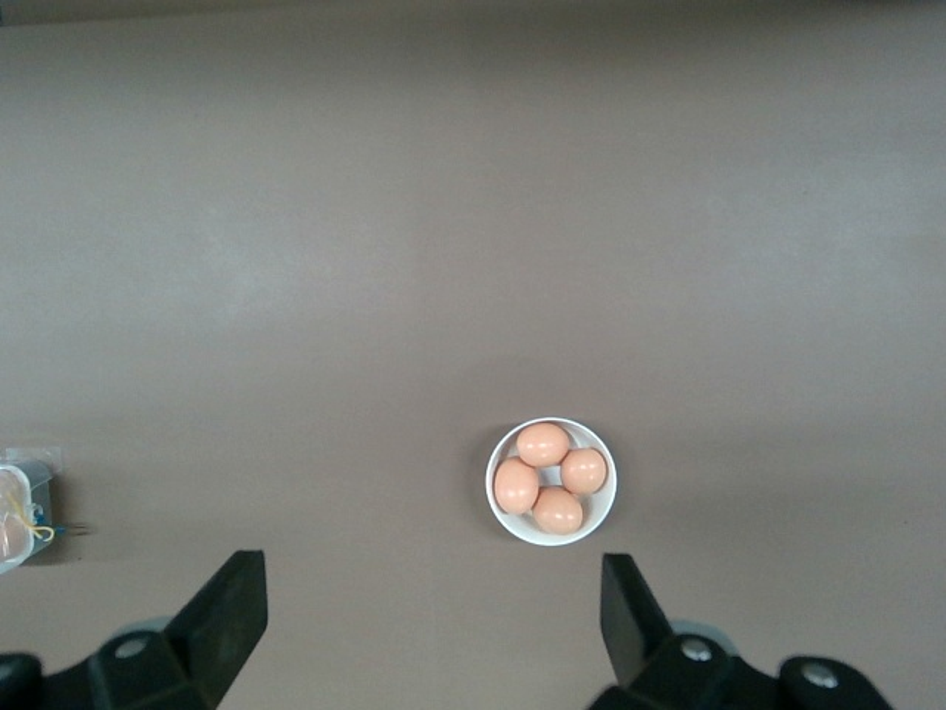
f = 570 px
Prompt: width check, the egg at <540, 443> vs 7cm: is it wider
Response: no

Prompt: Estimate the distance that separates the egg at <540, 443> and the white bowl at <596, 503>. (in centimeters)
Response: 8.1cm

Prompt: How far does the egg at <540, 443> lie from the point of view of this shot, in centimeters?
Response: 51.7cm

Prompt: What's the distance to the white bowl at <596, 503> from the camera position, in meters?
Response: 0.531m

